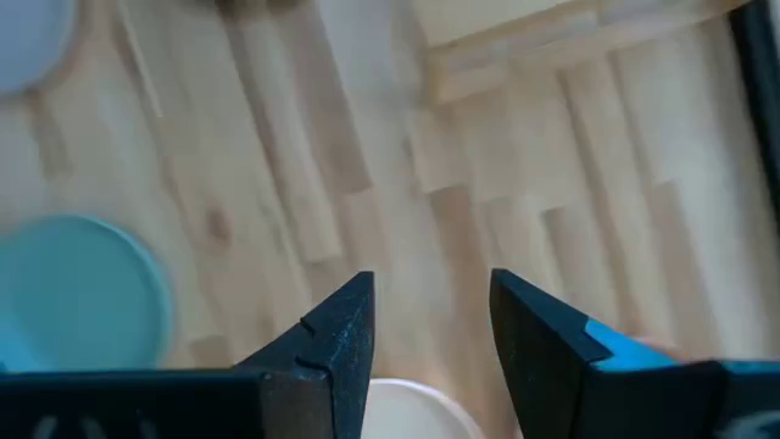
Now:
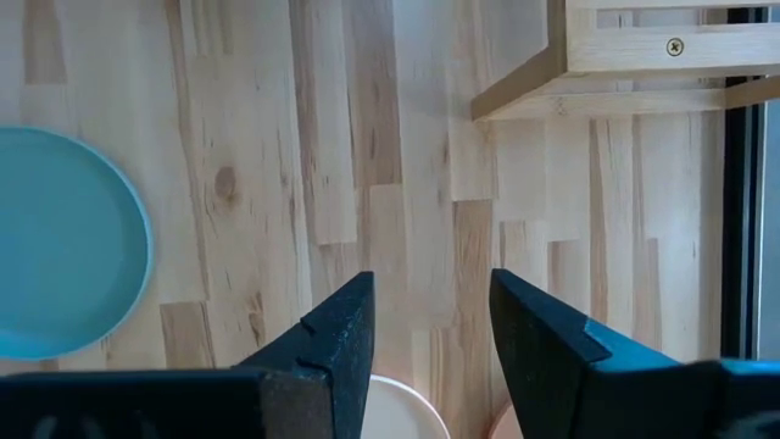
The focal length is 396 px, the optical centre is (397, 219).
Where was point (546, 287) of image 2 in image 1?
[547, 261]
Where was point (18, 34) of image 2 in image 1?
[31, 140]
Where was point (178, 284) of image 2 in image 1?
[197, 322]
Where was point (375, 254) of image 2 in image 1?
[364, 261]
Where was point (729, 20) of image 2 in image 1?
out of view
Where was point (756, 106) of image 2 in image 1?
[761, 4]
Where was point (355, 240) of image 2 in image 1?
[340, 252]
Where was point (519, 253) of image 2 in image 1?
[511, 231]
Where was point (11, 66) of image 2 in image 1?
[32, 167]
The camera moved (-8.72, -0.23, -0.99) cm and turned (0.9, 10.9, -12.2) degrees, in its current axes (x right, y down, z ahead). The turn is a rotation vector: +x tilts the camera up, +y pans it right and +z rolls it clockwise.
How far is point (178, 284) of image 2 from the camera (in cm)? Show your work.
Match in image 1: (197, 322)
Lens distortion: small
With the camera's turn undone = (197, 322) rotated by (-0.9, -10.9, 12.2) degrees = (69, 283)
Shift in x = 69 - 178 = -109 px
Pixels from centre = 69 - 397 = -328 px
Depth = (focal length * move right - pixels from centre * move ahead) / shift = (396 * (-8.72) - (-328) * (-0.99)) / (-109) = (-3453.12 - 324.72) / (-109) = -3777.84 / (-109) = 34.7 cm
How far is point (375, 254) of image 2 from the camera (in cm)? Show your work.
Match in image 1: (364, 261)
Lens distortion: small
With the camera's turn undone = (364, 261) rotated by (-0.9, -10.9, 12.2) degrees = (277, 252)
Shift in x = 277 - 375 = -98 px
Pixels from centre = 277 - 397 = -120 px
Depth = (focal length * move right - pixels from centre * move ahead) / shift = (396 * (-8.72) - (-120) * (-0.99)) / (-98) = (-3453.12 - 118.8) / (-98) = -3571.92 / (-98) = 36.4 cm
